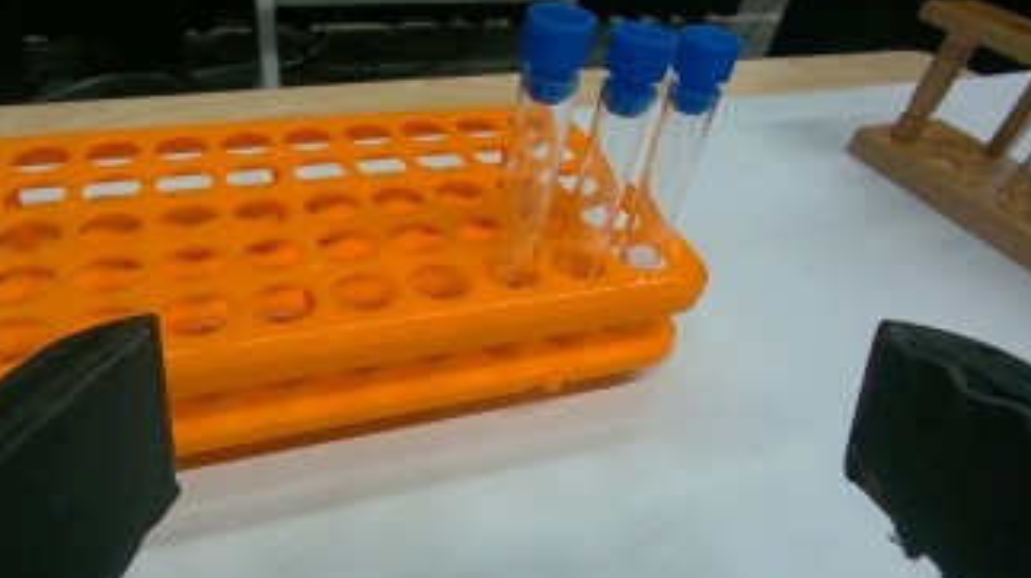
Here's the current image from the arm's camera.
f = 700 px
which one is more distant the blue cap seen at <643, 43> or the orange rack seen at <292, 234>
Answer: orange rack
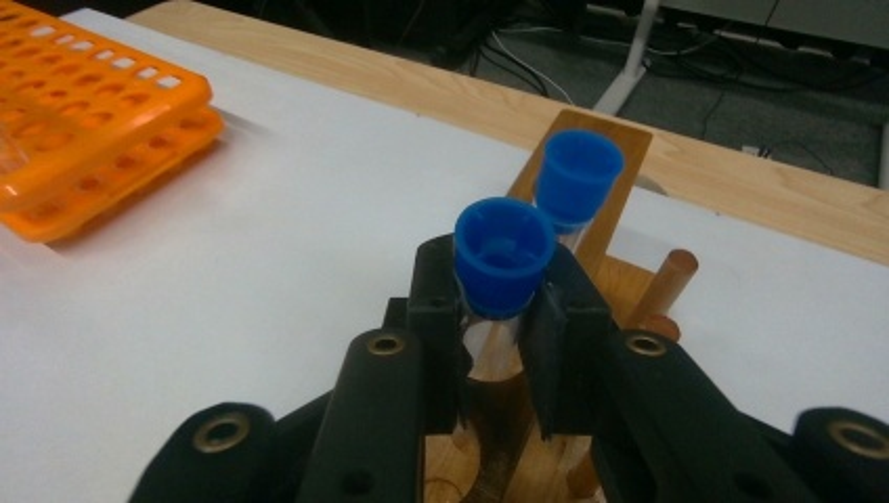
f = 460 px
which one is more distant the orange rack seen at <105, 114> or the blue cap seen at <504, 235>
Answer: orange rack
